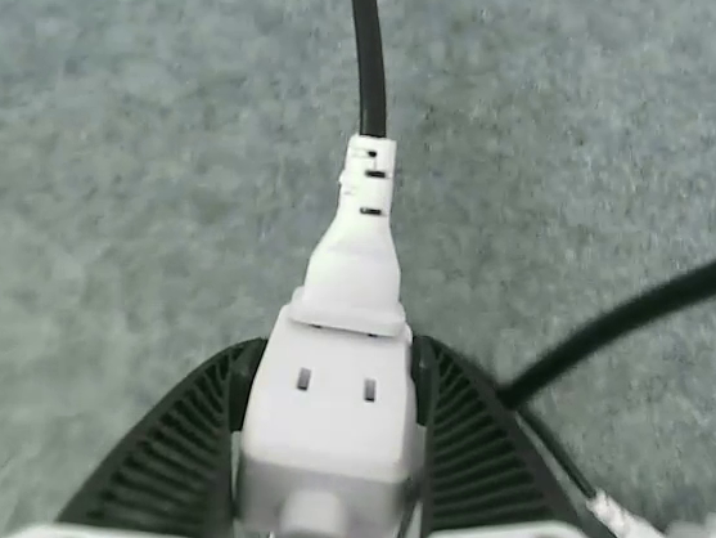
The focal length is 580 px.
(1) At what distance from the camera does the white socket at 325,425 appear, in centimeters? Tell me briefly.
Solution: Roughly 10.7 centimeters.
(2) For the log: distance between the loose white plug at 711,537 and the white socket at 325,425, in centimeters? Tell me briefly.
Solution: Best guess: 20.0 centimeters.
(3) What's the distance to the loose white plug at 711,537 from the camera position, in centimeters? Tell me briefly.
Solution: 22.8 centimeters or so.
(4) Can you tell me which is farther away, the grey mat at 94,148 or point 383,379? Tell me briefly.
Solution: That would be the grey mat at 94,148.
(5) Give me the direct distance from the grey mat at 94,148 to point 259,228. (Unit: centimeters) Tell me briefly.
Solution: It comes to 6.2 centimeters.
(6) Of point 433,219 and point 22,273, which lies nearer to the camera? Tell me briefly.
Solution: That's point 22,273.
(7) What depth would a depth sensor at the camera report for point 55,90, in centimeters? Tell me briefly.
Solution: 19.6 centimeters or so.
